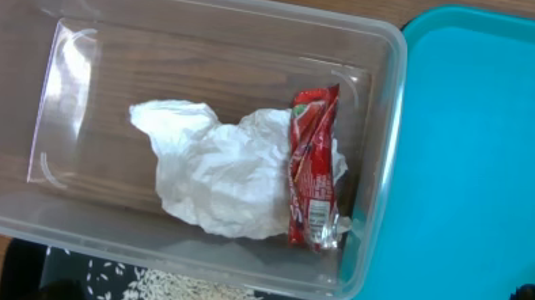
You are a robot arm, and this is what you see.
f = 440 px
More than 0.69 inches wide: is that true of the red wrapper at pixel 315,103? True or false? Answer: True
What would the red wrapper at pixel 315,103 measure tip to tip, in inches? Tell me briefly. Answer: The estimated length of the red wrapper at pixel 315,103 is 5.0 inches.
